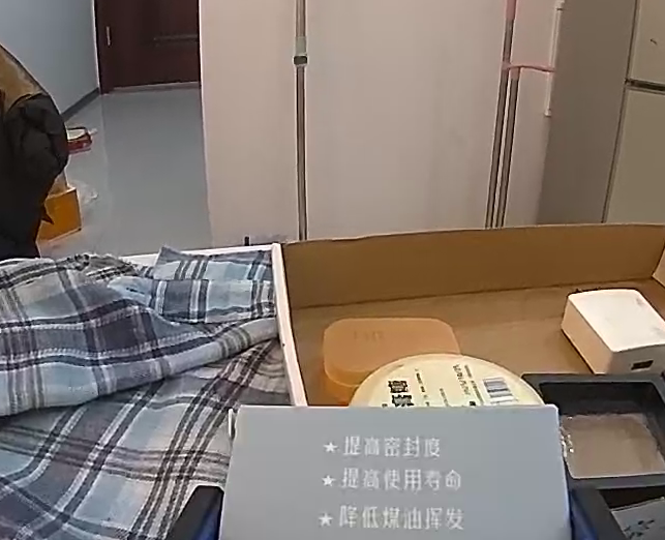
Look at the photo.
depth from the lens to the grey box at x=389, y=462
roughly 111 millimeters
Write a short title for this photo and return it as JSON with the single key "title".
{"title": "Grey Box Held Above a Cardboard Tray and Plaid Cloth"}
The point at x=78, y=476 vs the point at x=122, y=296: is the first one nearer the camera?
yep
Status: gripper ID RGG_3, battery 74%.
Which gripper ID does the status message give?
The gripper ID is RGG_3.
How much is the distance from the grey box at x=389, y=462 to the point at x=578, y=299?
roughly 229 millimeters
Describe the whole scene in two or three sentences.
A grey box with white Chinese text is in the foreground, in front of an open cardboard tray holding an orange box, a round pale-yellow item, a white box and a black tray. A blue, grey and white plaid cloth lies to the left. Behind them are pale panels, a grey floor and a dark door.
